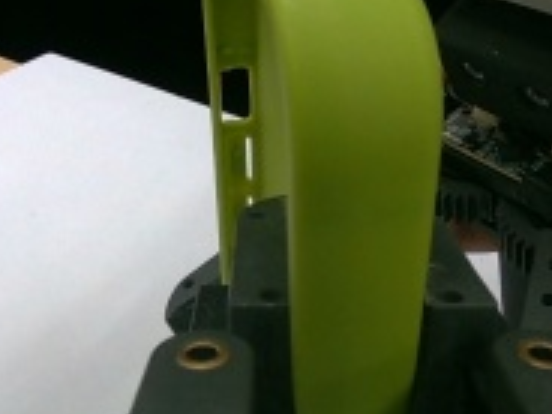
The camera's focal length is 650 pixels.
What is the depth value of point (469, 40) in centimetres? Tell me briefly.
16.5 cm, roughly.
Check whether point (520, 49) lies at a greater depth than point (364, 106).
yes
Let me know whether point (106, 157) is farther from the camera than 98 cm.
no
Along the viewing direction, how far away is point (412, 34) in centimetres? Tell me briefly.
That's 6.3 cm.
